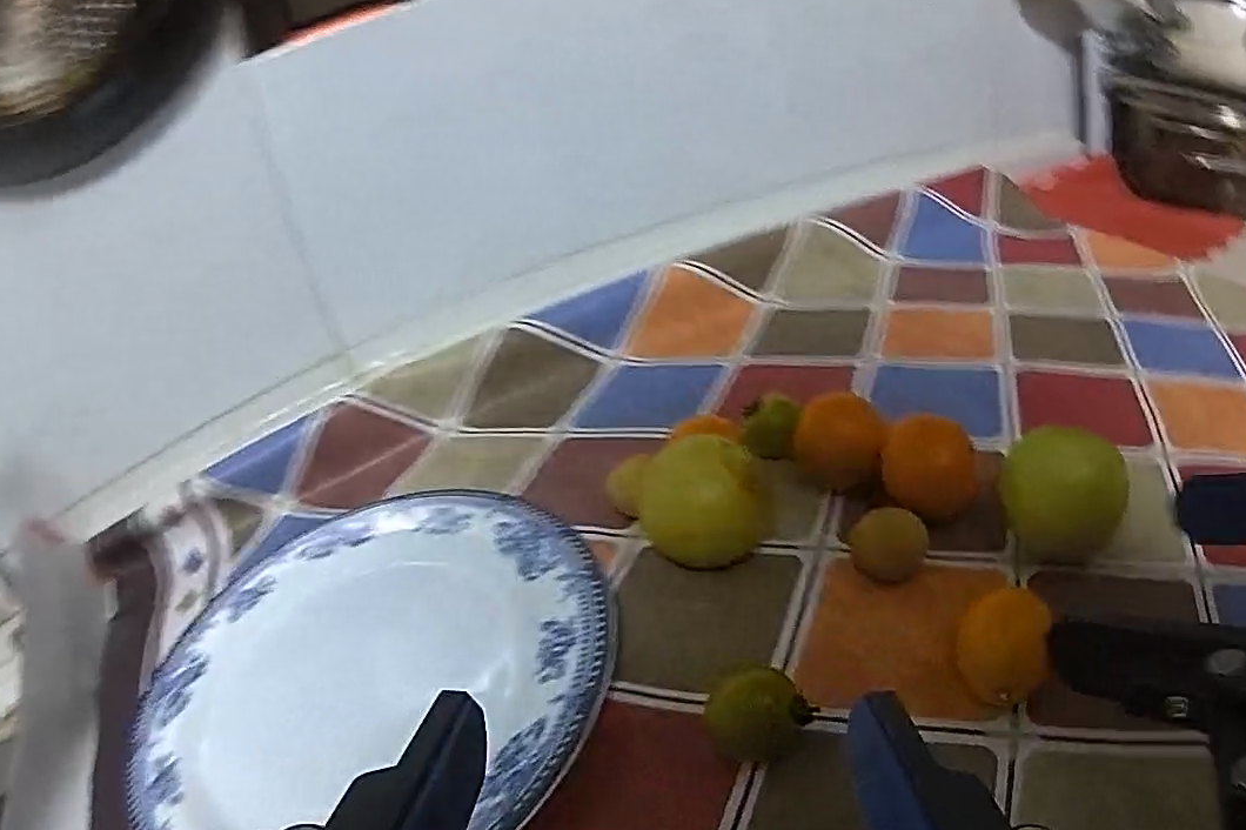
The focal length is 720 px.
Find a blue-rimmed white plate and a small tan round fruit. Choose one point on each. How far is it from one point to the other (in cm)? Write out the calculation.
Blue-rimmed white plate: pixel (305, 677), depth ≈ 26.9 cm
Small tan round fruit: pixel (892, 540), depth ≈ 24.6 cm
Difference across the image ≈ 23.7 cm
Depth difference = 26.9 - 24.6 = 2.3 cm
Distance = √(difference across the image² + depth difference²) = √(23.7² + 2.3²) = 23.8 cm
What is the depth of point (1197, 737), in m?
0.172
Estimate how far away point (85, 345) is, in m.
0.306
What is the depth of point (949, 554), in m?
0.259
